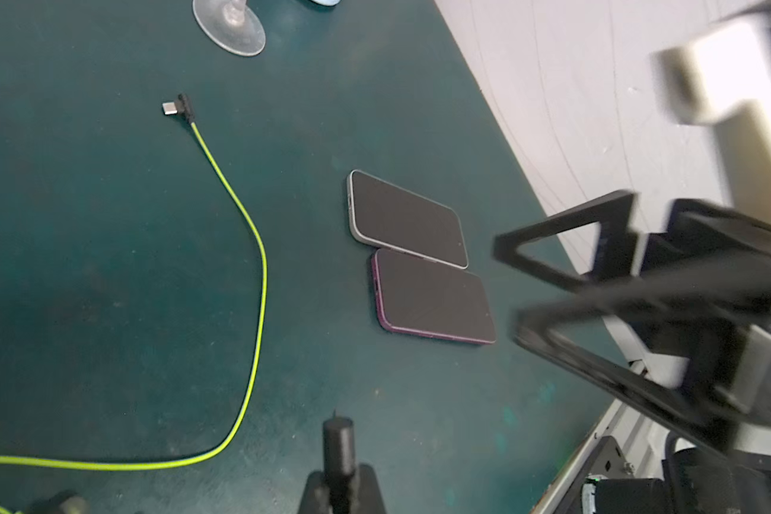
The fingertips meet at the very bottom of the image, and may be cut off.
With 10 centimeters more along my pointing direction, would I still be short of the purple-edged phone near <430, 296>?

Yes.

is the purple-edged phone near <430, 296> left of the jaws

No.

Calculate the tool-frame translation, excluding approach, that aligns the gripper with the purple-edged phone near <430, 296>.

9.5 centimeters to the right, 10.5 centimeters down.

